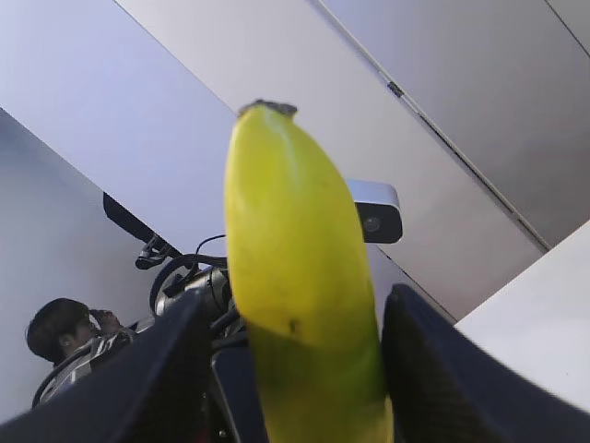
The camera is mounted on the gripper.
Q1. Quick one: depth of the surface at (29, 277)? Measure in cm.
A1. 205.9cm, roughly.

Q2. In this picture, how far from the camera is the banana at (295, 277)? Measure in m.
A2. It's about 0.100m away.

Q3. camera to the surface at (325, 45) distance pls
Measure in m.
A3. It's 1.072m away.

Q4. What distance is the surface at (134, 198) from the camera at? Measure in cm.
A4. 117.5cm.

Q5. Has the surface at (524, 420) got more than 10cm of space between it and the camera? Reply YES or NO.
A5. NO

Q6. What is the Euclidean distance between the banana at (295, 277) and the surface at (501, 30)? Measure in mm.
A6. About 1196mm apart.

